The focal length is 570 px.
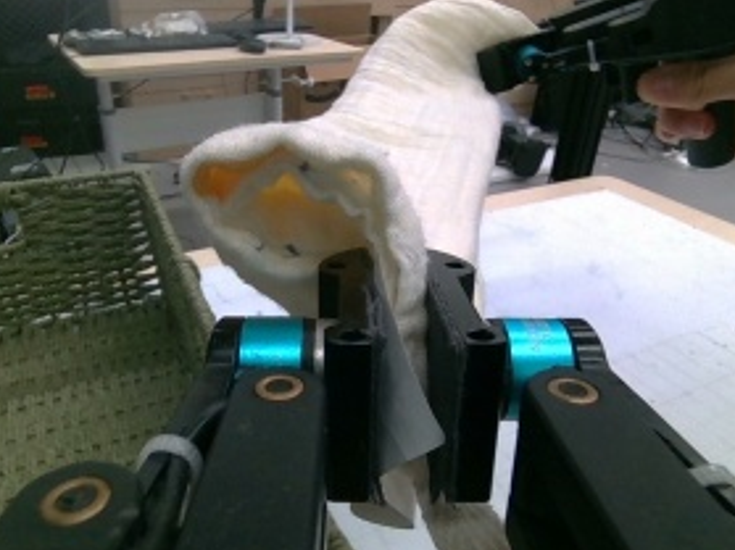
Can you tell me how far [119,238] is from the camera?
0.42 metres

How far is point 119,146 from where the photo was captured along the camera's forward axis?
1832mm

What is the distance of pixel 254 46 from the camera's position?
5.085 feet

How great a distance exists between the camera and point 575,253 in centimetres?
60.1

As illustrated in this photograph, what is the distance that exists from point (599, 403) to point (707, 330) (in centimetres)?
49.6

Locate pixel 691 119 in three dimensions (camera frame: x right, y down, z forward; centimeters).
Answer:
(17.4, -8.4, 31.6)

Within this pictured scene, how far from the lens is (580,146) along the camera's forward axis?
5.280ft

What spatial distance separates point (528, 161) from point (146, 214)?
2414 millimetres

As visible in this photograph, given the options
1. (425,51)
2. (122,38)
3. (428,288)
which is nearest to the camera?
(428,288)

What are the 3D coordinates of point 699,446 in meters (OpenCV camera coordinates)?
(0.210, 0.109, 0.374)

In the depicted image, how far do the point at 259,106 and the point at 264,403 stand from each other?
2.10 m

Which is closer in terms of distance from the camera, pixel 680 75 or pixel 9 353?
pixel 680 75

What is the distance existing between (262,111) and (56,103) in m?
1.05

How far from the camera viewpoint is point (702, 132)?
31.5cm

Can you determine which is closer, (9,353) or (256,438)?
(256,438)

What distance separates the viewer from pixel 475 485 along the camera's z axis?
0.09 meters

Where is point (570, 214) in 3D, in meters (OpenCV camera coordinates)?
(0.240, -0.072, 0.692)

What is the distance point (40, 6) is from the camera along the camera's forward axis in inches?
91.73

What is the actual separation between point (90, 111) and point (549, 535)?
280.6 centimetres

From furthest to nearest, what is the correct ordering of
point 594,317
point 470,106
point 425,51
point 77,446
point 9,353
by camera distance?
point 594,317, point 9,353, point 77,446, point 425,51, point 470,106

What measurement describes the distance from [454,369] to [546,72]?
25.4 cm

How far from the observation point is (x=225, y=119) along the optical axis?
199.0cm
